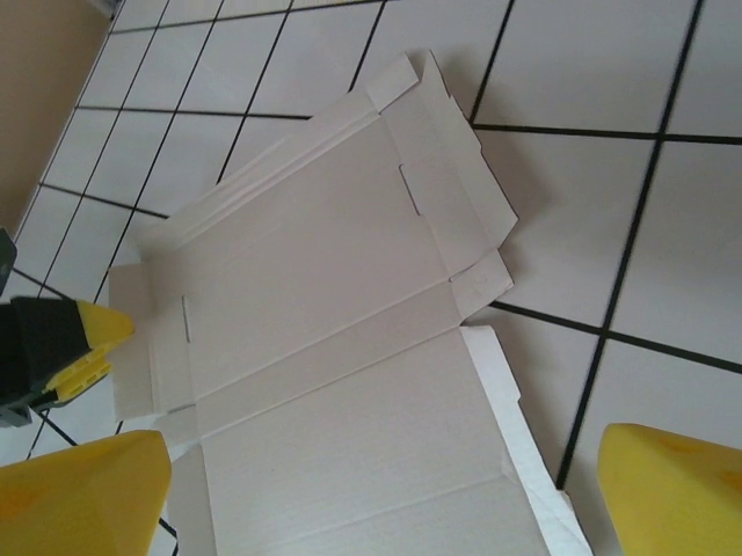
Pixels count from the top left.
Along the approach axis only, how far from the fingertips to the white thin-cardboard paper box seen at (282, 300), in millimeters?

Approximately 200mm.

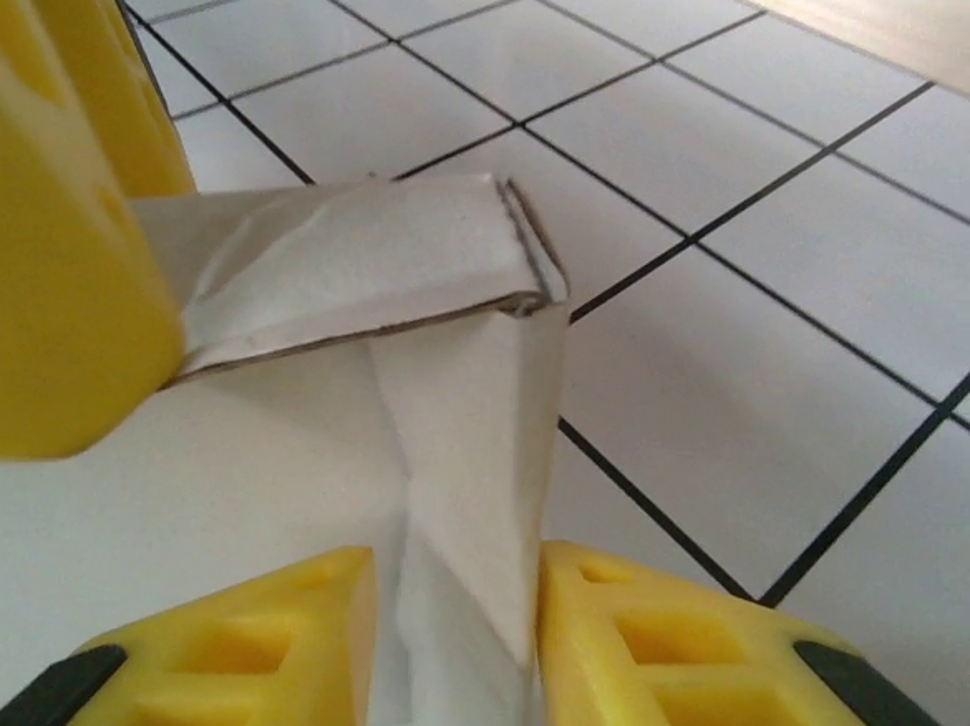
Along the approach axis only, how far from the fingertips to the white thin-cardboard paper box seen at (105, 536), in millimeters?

Approximately 65mm.

